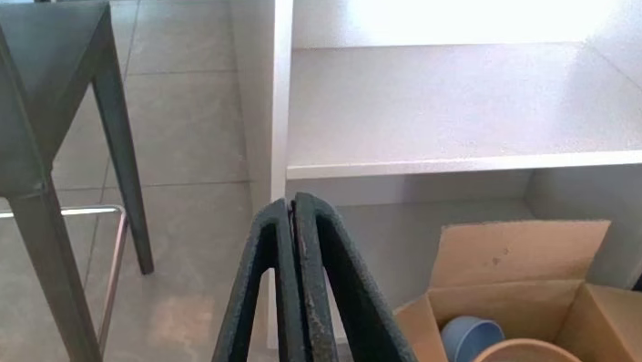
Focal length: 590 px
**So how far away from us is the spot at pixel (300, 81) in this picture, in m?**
0.890

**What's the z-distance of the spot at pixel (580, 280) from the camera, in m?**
0.916

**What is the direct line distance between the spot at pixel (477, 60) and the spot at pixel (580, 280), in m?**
0.367

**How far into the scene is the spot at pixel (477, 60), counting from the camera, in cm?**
95.7

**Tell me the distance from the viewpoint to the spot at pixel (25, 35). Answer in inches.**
28.8

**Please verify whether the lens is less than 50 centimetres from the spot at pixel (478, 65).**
Nope.

